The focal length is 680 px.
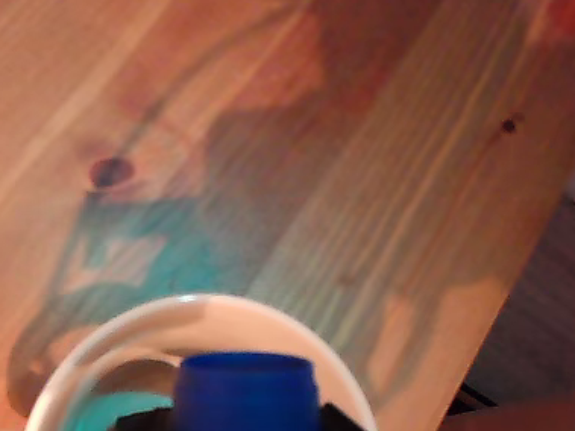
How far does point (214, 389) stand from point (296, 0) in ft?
0.716

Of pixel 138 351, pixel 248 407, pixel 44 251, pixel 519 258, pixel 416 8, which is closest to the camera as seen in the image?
pixel 248 407

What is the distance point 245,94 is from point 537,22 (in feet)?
0.462

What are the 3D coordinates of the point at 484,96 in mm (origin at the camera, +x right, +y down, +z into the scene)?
(81, -49, 303)

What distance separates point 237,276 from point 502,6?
0.173 m

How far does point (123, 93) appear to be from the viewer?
0.832 ft

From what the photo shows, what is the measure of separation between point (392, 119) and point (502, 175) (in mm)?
51

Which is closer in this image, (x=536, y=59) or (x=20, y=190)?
(x=20, y=190)

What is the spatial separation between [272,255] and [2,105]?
0.110 meters

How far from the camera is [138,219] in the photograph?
24.1 centimetres

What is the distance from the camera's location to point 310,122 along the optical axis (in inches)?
10.79

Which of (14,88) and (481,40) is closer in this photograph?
(14,88)

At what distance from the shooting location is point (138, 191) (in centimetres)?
24.4

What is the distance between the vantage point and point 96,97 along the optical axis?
25.0 cm

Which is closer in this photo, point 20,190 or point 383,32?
point 20,190

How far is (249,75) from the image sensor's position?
0.892ft

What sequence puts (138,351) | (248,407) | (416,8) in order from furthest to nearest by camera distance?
(416,8), (138,351), (248,407)

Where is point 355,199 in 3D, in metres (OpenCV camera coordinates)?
(0.026, -0.006, 0.270)

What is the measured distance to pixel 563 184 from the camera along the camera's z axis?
0.301 meters

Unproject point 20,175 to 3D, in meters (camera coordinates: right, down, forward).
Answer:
(-0.093, -0.014, 0.232)

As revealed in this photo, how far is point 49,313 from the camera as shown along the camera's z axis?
8.73 inches

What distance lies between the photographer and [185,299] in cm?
15.5

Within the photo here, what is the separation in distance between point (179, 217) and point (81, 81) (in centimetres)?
6.2
